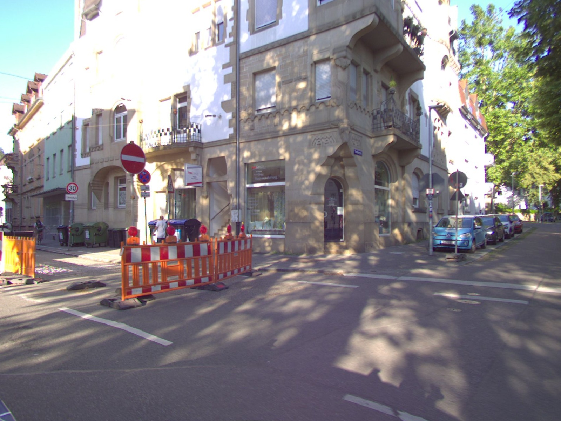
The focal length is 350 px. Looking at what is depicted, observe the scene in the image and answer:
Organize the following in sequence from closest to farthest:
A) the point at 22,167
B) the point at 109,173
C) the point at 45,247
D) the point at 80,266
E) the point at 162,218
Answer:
the point at 80,266 < the point at 162,218 < the point at 109,173 < the point at 45,247 < the point at 22,167

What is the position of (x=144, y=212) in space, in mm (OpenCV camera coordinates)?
(-7429, 92, 18654)

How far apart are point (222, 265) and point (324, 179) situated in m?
6.96

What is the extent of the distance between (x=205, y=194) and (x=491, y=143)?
1612 inches

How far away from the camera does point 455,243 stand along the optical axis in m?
14.3

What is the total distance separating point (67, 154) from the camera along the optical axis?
79.2ft

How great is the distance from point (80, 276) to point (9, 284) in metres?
1.86

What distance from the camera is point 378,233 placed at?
15092 mm

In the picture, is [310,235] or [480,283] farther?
[310,235]

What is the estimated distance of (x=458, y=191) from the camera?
12.1 meters

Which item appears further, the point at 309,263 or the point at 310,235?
the point at 310,235

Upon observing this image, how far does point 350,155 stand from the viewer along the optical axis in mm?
13351

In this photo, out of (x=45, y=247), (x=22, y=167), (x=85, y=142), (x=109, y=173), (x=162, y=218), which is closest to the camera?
(x=162, y=218)

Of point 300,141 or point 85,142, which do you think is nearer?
point 300,141

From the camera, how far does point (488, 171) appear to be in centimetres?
4184

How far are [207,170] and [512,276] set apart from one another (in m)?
12.2

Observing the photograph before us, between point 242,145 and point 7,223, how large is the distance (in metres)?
46.3

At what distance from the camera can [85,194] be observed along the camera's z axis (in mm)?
22123

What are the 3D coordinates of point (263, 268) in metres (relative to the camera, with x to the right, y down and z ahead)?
(-0.57, 1.83, 11.36)

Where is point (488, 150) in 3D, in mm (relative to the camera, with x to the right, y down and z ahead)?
(24090, -6804, 42817)

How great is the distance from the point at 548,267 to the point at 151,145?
17.3 m

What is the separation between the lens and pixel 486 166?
3739 cm

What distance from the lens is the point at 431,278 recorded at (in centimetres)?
924
